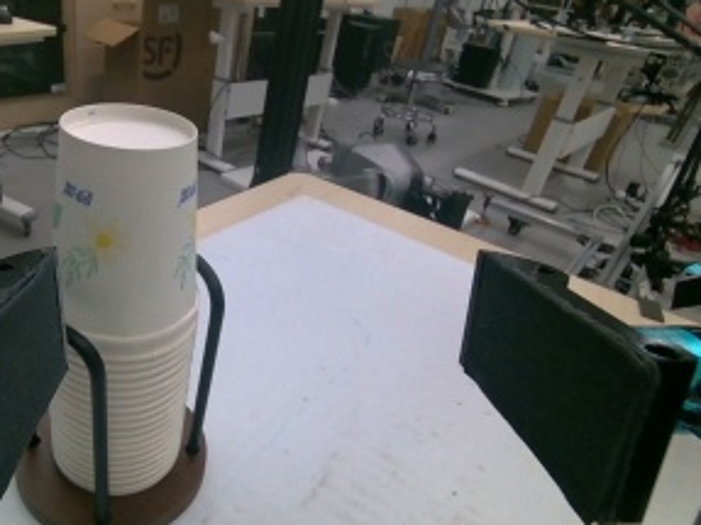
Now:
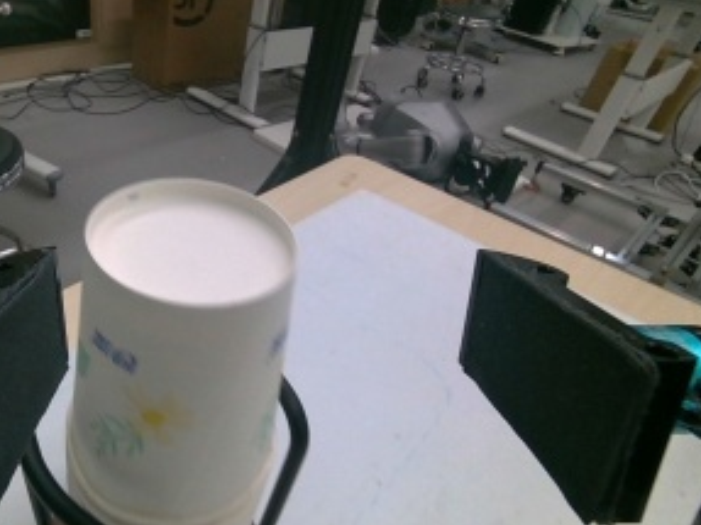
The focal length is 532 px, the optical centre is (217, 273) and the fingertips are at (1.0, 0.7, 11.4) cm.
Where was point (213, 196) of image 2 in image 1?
[150, 117]
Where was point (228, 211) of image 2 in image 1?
[156, 130]
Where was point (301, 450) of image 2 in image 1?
[219, 317]
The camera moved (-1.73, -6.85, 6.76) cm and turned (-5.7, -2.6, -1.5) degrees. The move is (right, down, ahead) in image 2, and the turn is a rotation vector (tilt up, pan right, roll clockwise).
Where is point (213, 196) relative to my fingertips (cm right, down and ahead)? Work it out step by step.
Match in image 1: (150, 117)
Lens distortion: small
Corrected for the turn = (150, 117) rotated by (5.7, 2.6, 1.5) degrees = (177, 57)
Shift in y = 57 − 196 = -139 px
Pixels from centre = 57 − 273 = -216 px
Depth = (focal length × move down − pixels from centre × move ahead) ÷ shift = (532 × (-6.85) − (-216) × 6.76) ÷ (-139) = (-3644.2 − (-1460.16)) ÷ (-139) = -2184.04 ÷ (-139) = 15.7 cm
Right of the camera = (x − centre x) × depth ÷ focal length = (213 − 217) × 15.7 ÷ 532 = -0.1 cm
Down from the camera = (y − centre y) × depth ÷ focal length = (196 − 273) × 15.7 ÷ 532 = -2.3 cm
Offset = (right, down, depth) − fingertips = (-0.1, -2.3, 15.7) − (1.0, 0.7, 11.4) = (-1.1, -3.0, 4.3) cm
Between the fingers? no
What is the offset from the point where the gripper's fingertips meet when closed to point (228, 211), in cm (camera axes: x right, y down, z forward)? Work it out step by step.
Match in image 1: (156, 130)
Lens distortion: small
Corrected for the turn = (156, 130) rotated by (5.7, 2.6, 1.5) degrees = (183, 71)
Shift in y = 71 − 211 = -140 px
Pixels from centre = 71 − 273 = -202 px
Depth = (focal length × move down − pixels from centre × move ahead) ÷ shift = (532 × (-6.85) − (-202) × 6.76) ÷ (-140) = (-3644.2 − (-1365.52)) ÷ (-140) = -2278.68 ÷ (-140) = 16.3 cm
Right of the camera = (x − centre x) × depth ÷ focal length = (228 − 217) × 16.3 ÷ 532 = 0.3 cm
Down from the camera = (y − centre y) × depth ÷ focal length = (211 − 273) × 16.3 ÷ 532 = -1.9 cm
Offset = (right, down, depth) − fingertips = (0.3, -1.9, 16.3) − (1.0, 0.7, 11.4) = (-0.7, -2.6, 4.9) cm
Between the fingers? no
